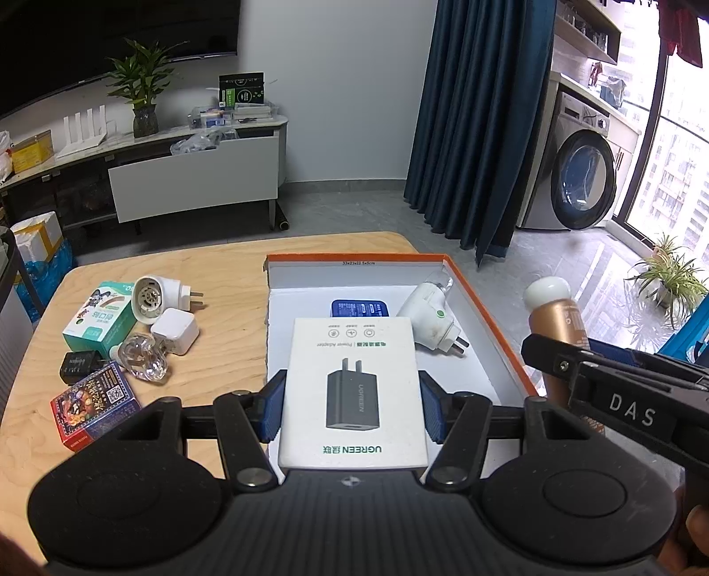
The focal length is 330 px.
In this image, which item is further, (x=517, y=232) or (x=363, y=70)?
(x=517, y=232)

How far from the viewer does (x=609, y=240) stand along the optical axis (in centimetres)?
186.3

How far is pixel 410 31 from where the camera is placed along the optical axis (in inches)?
46.18

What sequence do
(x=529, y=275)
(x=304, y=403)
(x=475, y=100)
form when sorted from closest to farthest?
1. (x=304, y=403)
2. (x=475, y=100)
3. (x=529, y=275)

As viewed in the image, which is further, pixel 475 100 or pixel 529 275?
pixel 529 275

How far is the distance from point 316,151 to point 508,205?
0.954 meters

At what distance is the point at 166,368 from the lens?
0.907 ft

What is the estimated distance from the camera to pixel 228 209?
1.433 meters

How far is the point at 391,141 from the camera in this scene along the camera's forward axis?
1573mm

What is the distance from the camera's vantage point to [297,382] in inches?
5.18

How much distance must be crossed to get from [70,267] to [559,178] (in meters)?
2.219

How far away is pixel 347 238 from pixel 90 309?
0.391 meters

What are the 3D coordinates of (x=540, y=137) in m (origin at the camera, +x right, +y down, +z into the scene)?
(0.938, -0.834, 1.300)

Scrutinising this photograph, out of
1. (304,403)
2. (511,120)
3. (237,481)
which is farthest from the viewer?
(511,120)

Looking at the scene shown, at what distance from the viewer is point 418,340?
326mm

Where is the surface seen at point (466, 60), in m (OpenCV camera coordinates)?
(0.461, -0.981, 1.006)

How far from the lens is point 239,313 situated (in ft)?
1.191

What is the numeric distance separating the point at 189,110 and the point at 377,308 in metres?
1.418

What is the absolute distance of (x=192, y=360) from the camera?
303mm

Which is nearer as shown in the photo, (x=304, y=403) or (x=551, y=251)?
(x=304, y=403)

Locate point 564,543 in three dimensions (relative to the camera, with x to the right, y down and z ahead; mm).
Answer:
(36, 41, 36)

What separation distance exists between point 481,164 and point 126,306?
1.236m

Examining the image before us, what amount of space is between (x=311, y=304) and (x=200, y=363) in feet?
0.472
